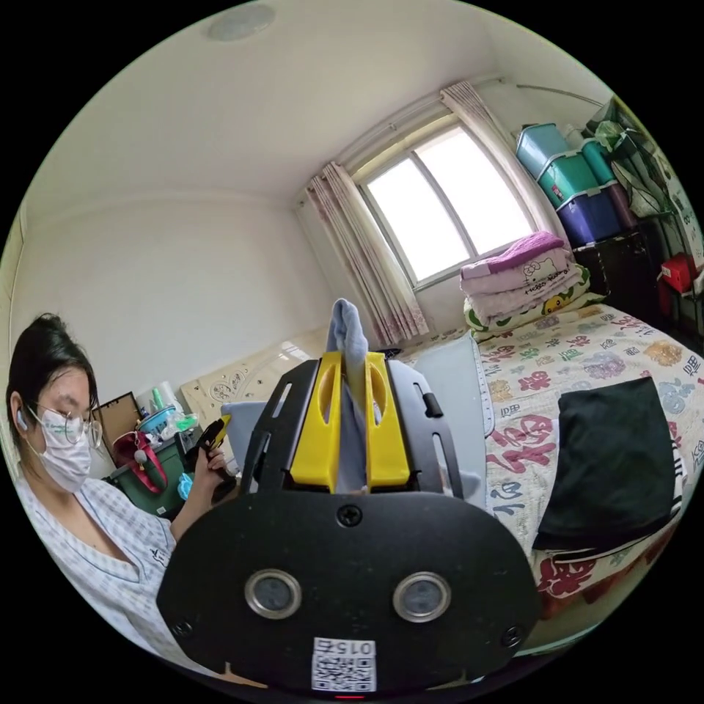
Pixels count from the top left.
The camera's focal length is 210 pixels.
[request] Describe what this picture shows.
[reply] A gripper with yellow jaws holds up a piece of grey-blue fabric over a bed in a bedroom, while a person wearing a face mask and glasses sits on the left.
[request] Along the viewing direction, how far away is the spot at pixel (171, 372)? Reply in plain English.
[reply] From where the picture was taken, the spot at pixel (171, 372) is about 1.19 metres away.
[request] how far is the spot at pixel (171, 372) from the point at (454, 373) in real life
Reply in plain English.
[reply] The segment joining the point at (454, 373) and the spot at pixel (171, 372) has a length of 1.96 metres.
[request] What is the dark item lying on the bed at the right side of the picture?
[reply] It is a folded piece of black fabric, possibly clothing.
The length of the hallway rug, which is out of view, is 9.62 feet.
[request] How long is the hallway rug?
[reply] The hallway rug is 9.62 feet long.
[request] how far away is the spot at pixel (336, 283) from the camera in this shot
Reply in plain English.
[reply] The spot at pixel (336, 283) is at a depth of 2.70 metres.
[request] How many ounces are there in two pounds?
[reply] There are 32 ounces in two pounds.
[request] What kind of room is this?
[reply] A bedroom
